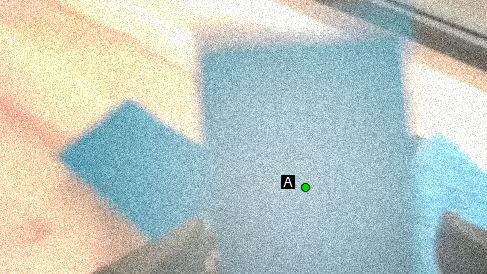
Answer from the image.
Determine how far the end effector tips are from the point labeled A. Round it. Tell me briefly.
0.02 meters from the fingertips.
